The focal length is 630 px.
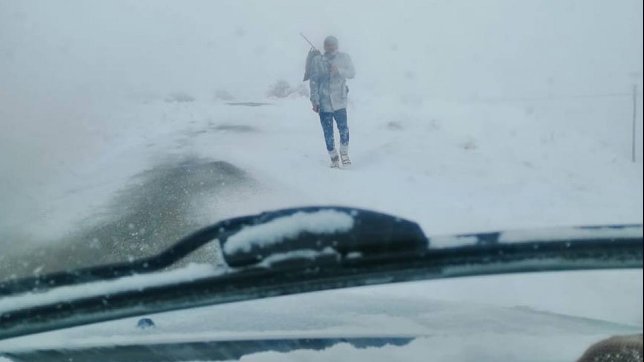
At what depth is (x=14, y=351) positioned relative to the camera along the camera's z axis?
2.27 m

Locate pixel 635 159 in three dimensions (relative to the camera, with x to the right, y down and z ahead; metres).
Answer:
(3.83, -0.27, 7.65)

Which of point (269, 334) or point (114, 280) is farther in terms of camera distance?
point (269, 334)

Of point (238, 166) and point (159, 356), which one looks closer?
point (159, 356)

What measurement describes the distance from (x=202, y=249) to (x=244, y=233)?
3.33 meters

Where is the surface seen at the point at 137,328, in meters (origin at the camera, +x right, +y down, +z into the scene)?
(-0.73, 0.58, 2.46)

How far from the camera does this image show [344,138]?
8.45 m

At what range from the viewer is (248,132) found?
481 inches

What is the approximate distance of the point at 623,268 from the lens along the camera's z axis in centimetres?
200

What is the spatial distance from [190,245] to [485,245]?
922mm

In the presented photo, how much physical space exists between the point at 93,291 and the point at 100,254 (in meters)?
3.48

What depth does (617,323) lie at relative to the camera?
241cm

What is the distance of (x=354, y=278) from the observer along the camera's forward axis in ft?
6.55

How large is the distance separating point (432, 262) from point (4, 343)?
1566 mm

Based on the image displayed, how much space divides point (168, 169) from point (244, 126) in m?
4.52

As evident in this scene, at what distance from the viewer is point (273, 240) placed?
1.87 meters

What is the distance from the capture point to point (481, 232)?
2059 mm

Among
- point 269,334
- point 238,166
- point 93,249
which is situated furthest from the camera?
point 238,166

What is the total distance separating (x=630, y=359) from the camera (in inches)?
83.0

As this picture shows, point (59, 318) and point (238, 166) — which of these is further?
point (238, 166)

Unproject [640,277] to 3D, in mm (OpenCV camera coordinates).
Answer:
(1181, 358, 2324)

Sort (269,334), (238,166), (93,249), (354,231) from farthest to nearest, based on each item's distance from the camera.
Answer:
(238,166) > (93,249) > (269,334) > (354,231)

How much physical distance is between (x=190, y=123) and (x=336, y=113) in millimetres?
7212
